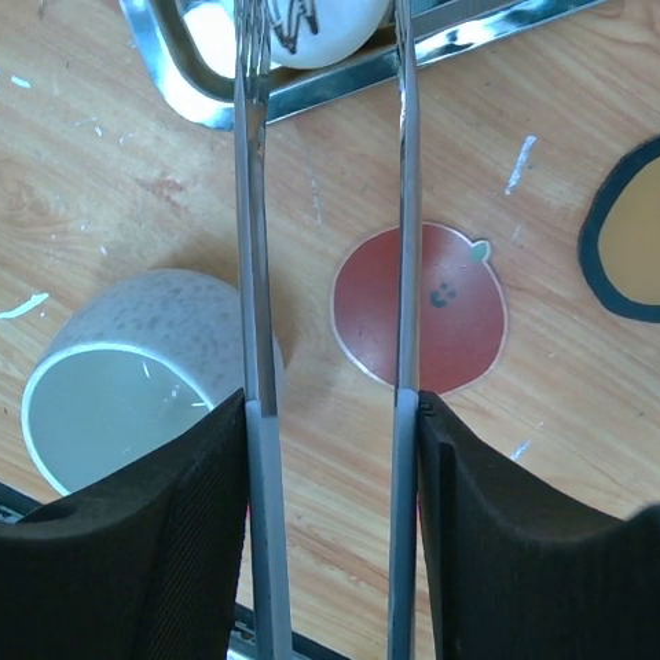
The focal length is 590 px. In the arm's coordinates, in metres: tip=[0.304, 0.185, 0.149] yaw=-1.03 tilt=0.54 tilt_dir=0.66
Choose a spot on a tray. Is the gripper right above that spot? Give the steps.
Tray: pixel (183, 28)
Going straight down, the gripper lands at: (370, 274)
Offset right in the picture ≈ -0.078 m
Offset up in the picture ≈ 0.104 m
Picture right, in the arm's axes = (cos(yaw), sin(yaw)) = (cos(-1.03), sin(-1.03)) = (0.515, -0.857)
Picture up, in the arm's axes = (-sin(yaw), cos(yaw)) = (0.857, 0.515)
Move = offset right · picture right + offset up · picture up = -0.078 · (0.515, -0.857) + 0.104 · (0.857, 0.515) = (0.049, 0.120) m
Target = tip + move = (0.304, 0.185) + (0.049, 0.120) = (0.353, 0.305) m
Distance to move = √(0.049² + 0.120²) = 0.130 m
Lined up (within 0.02 m)? 0.130 ≥ 0.02, so no
